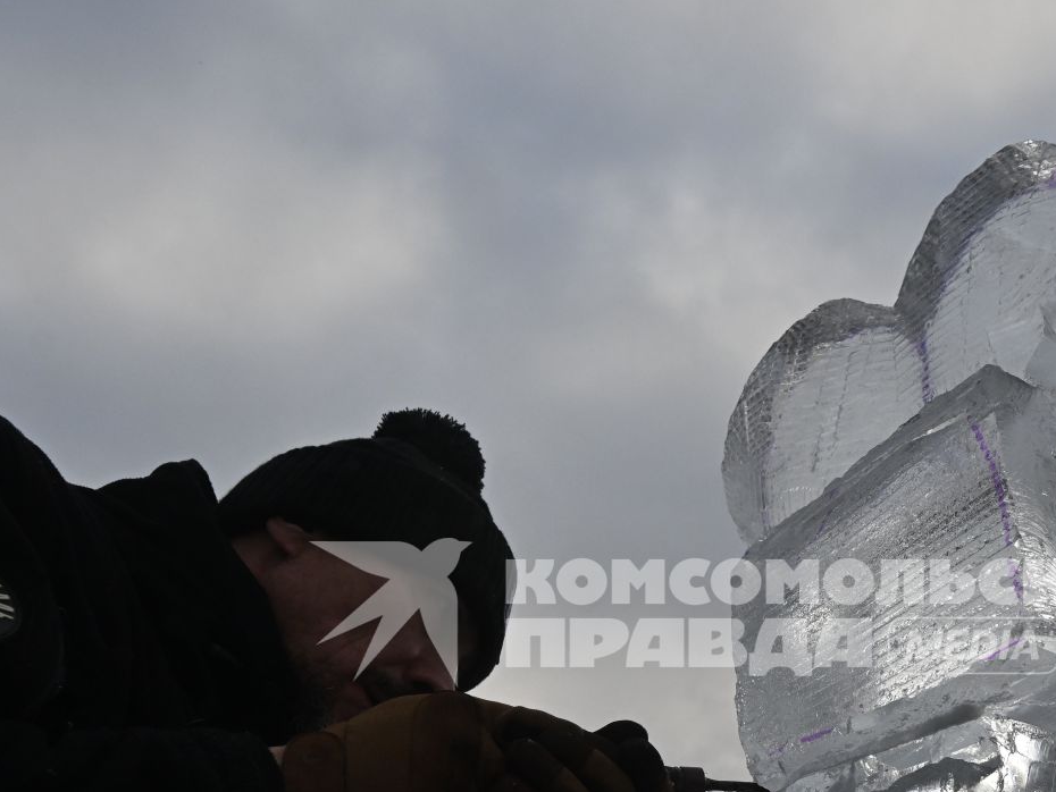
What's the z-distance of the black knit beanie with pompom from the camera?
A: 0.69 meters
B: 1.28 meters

B

